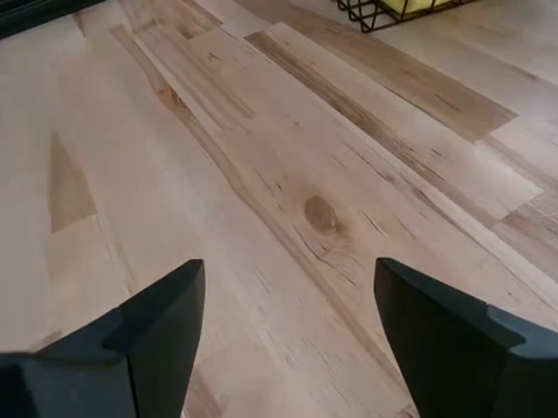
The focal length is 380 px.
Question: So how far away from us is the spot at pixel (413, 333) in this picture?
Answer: The spot at pixel (413, 333) lies at roughly 8.5 cm from the camera.

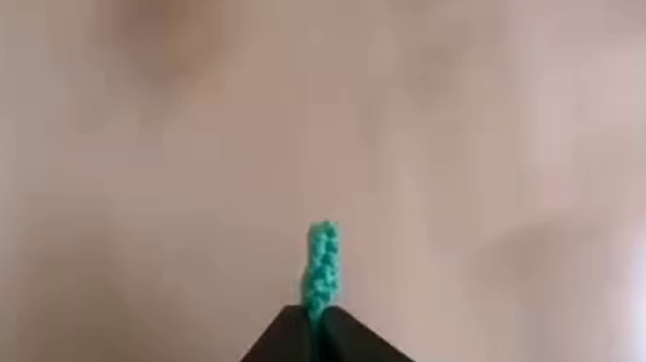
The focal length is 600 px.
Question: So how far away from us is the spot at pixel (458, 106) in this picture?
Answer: The spot at pixel (458, 106) lies at roughly 14.1 cm from the camera.

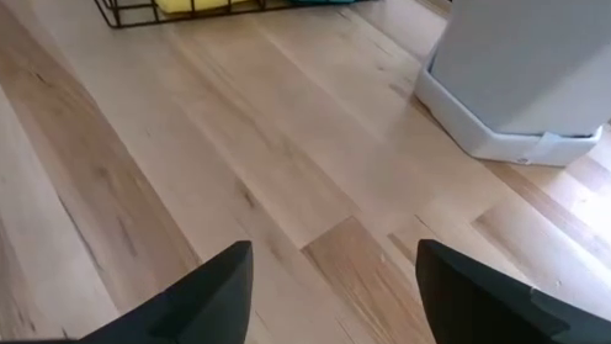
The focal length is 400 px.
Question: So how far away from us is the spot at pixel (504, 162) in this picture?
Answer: The spot at pixel (504, 162) lies at roughly 25.8 cm from the camera.

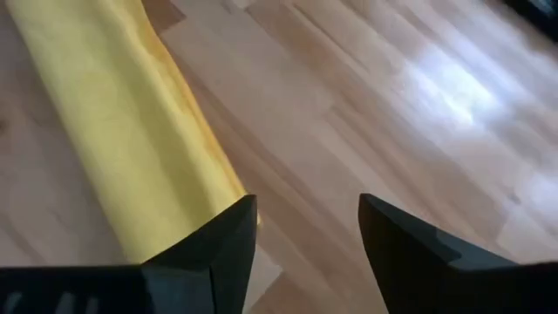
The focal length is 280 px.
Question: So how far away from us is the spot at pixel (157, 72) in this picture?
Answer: The spot at pixel (157, 72) lies at roughly 18.6 cm from the camera.

